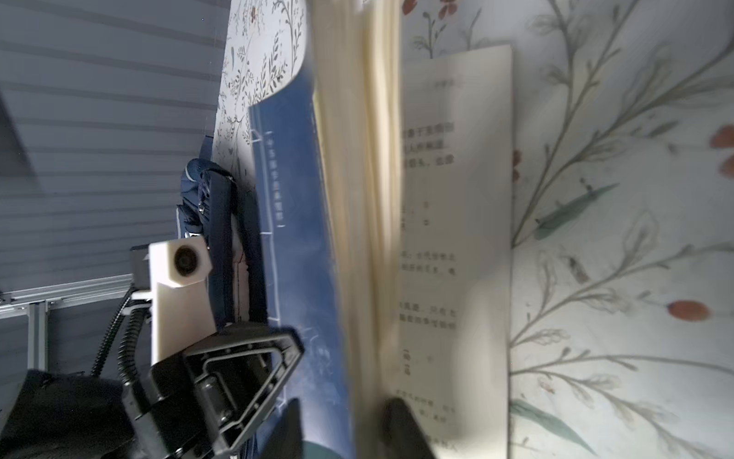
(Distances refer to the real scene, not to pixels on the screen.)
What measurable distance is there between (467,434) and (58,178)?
2.419 feet

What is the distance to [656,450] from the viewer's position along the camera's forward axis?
10.2 centimetres

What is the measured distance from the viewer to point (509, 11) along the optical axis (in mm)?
126

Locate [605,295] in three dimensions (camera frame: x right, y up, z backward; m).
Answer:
(0.079, -0.021, -0.109)

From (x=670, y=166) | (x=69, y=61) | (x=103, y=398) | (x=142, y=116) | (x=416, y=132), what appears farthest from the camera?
(x=142, y=116)

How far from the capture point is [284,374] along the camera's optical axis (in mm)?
171

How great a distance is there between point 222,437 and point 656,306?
21.1cm

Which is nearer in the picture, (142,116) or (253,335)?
(253,335)

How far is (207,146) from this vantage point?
1.989 ft

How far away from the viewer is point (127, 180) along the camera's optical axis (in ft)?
1.946

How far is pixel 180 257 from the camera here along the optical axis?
0.209 meters

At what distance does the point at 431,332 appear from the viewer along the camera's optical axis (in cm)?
17.2

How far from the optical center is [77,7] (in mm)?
364

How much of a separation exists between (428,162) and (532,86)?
5.5cm

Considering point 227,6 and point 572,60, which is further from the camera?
point 227,6

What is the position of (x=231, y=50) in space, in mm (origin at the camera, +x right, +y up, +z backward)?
(-181, 222, -407)

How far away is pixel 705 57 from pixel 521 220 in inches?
2.42

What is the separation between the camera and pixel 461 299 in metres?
0.155

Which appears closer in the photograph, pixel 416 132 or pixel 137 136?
pixel 416 132

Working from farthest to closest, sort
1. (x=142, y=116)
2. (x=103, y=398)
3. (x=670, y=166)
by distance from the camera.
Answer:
(x=142, y=116)
(x=103, y=398)
(x=670, y=166)

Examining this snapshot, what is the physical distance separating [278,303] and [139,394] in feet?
0.324

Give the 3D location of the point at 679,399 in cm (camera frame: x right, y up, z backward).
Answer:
(9.2, -4.7, -9.7)

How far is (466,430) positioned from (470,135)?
0.137 meters
